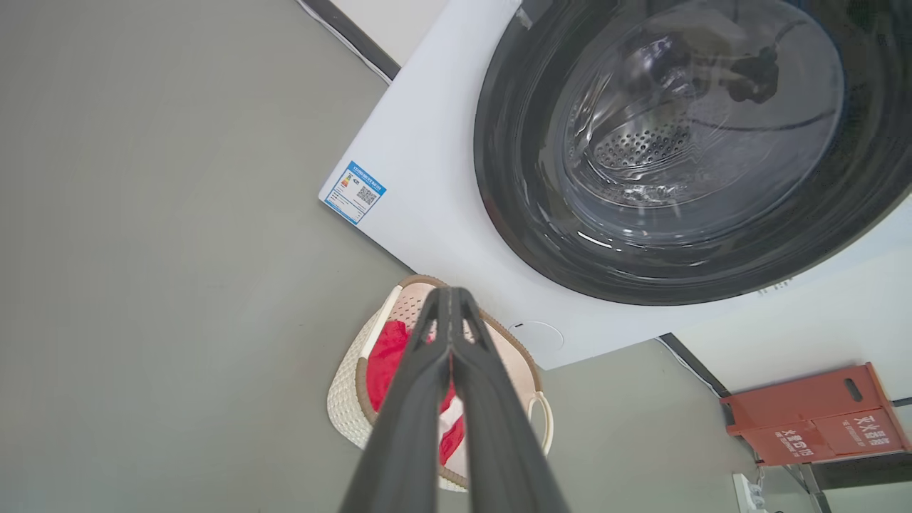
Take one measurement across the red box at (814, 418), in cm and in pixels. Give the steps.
Physical size ~ 36.1 cm
Edges: (804, 377), (825, 461)
Size in the image = sqrt((825 - 804)**2 + (461 - 377)**2) = 87 px
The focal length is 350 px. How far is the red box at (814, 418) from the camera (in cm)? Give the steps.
Depth = focal length * physical size / size in the image = 350 * 36.1 / 87 = 145.2 cm
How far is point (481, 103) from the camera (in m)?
0.434
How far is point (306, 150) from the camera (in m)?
0.701
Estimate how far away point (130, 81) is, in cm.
52.3
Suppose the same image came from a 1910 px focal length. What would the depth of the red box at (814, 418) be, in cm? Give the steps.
Depth = focal length * physical size / size in the image = 1910 * 36.1 / 87 = 792.5 cm
